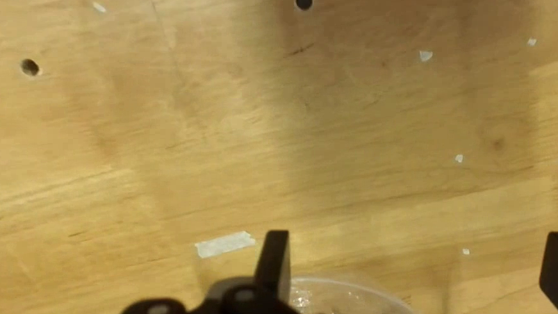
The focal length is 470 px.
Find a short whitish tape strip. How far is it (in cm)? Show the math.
Location: (223, 245)
Opposite edges: (197, 252), (252, 237)
Size in the image = sqrt((252 - 197)^2 + (252 - 237)^2) = 57 px
Physical size: about 4.1 cm
Depth = focal length * physical size / size in the image = 470 * 4.1 / 57 = 33.8 cm
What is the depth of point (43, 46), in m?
0.265
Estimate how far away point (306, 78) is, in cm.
28.3
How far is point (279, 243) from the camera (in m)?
0.144
